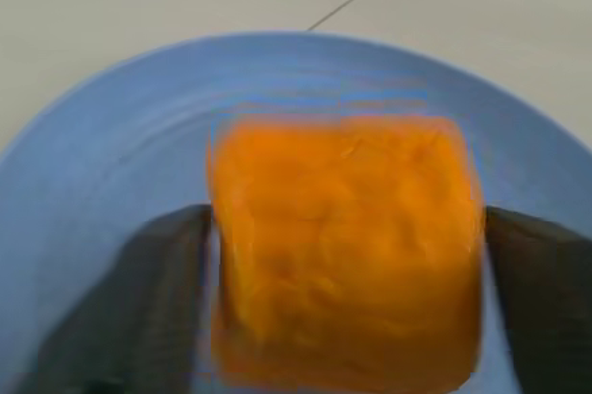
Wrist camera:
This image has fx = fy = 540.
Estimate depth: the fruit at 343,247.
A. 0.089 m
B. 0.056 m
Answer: A
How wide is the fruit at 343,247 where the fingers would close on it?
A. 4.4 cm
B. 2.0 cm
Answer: A
